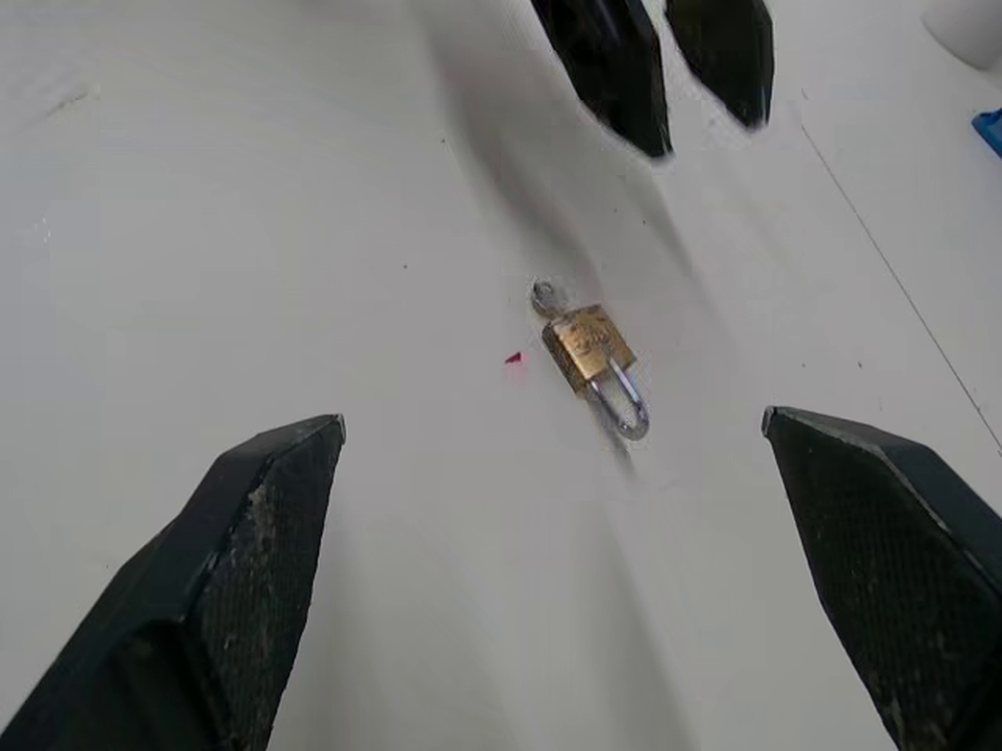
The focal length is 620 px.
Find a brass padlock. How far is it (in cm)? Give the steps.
Position in the image: (589, 351)
Endpoints: (543, 282), (645, 434)
Span in pixels = sqrt((645 - 543)^2 + (434 - 282)^2) = 183 px
Real span ≈ 6.3 cm
Depth = focal length * real span / span in pixels = 620 * 6.3 / 183 = 21.3 cm
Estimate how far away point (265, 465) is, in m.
0.075
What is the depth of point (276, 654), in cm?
7.4
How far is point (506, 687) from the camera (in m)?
0.149
